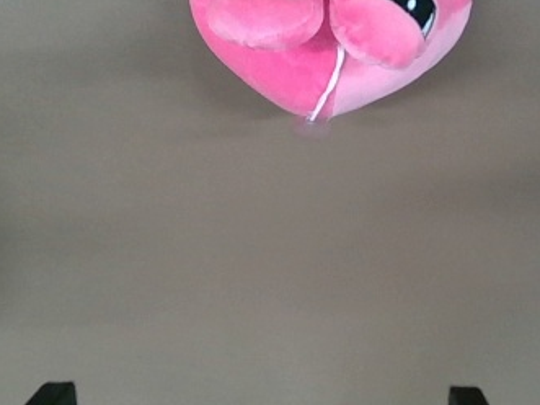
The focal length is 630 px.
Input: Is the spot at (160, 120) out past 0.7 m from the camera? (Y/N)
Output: N
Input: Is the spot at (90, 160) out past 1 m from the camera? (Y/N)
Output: N
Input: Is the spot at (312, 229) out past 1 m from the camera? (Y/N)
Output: N
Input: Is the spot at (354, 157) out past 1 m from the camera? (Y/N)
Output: N
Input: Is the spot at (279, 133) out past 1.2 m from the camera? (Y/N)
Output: N
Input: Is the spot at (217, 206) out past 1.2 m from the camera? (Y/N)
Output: N
